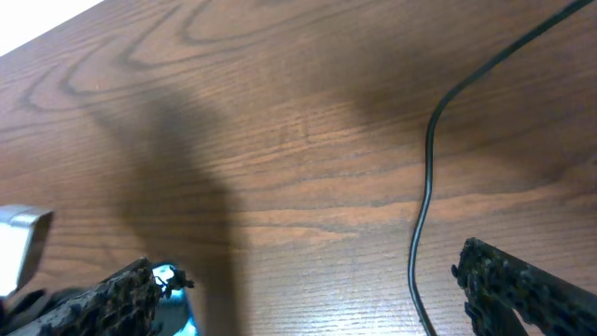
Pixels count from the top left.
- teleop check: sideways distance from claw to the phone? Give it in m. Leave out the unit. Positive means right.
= -0.083
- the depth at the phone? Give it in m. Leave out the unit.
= 0.206
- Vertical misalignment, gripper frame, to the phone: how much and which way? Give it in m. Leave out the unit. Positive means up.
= -0.109
